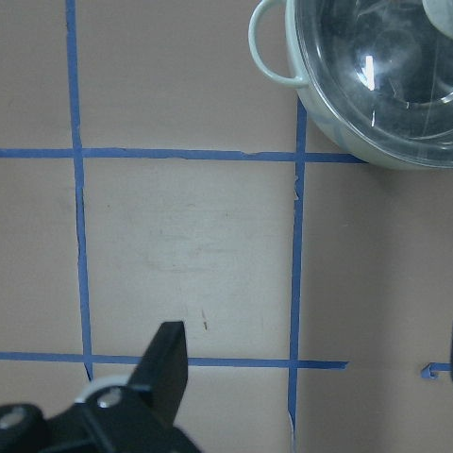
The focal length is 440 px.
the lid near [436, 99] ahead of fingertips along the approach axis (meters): 0.27
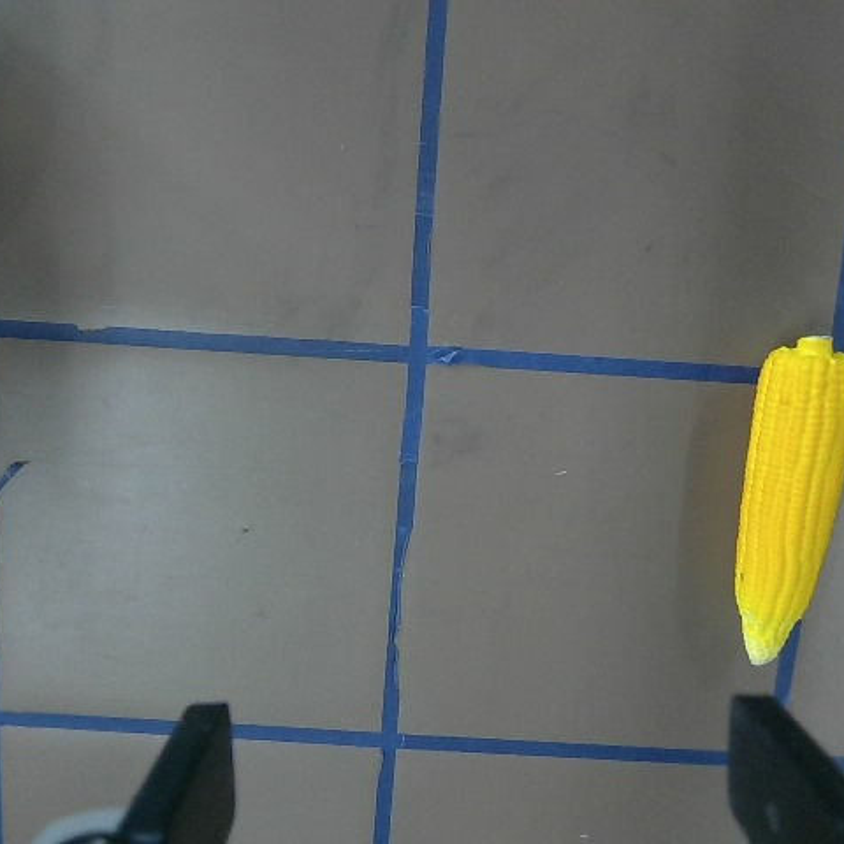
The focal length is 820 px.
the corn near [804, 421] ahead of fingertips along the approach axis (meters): 0.27
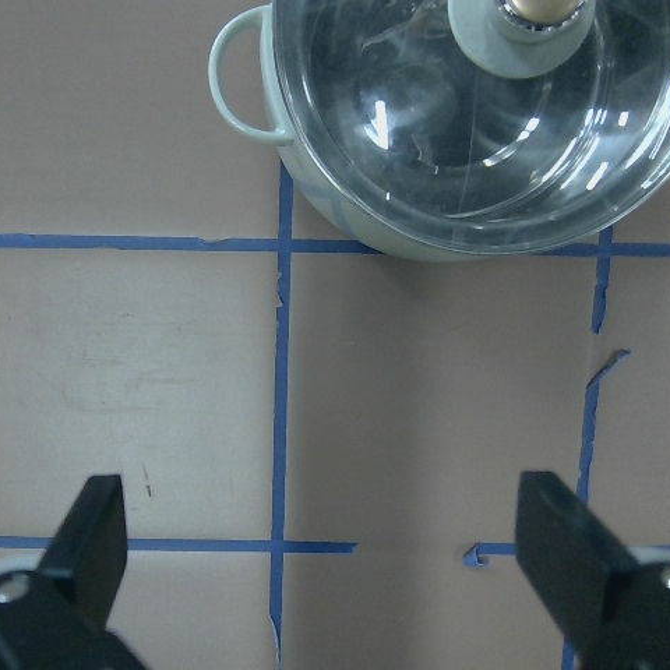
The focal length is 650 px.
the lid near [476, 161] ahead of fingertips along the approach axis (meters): 0.29
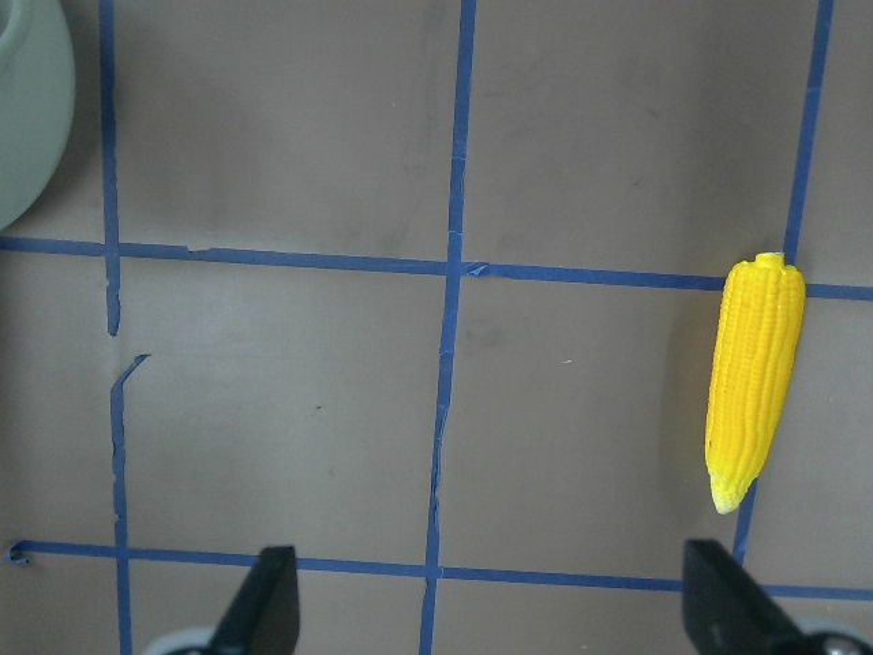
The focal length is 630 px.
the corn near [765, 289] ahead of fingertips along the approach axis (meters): 0.26
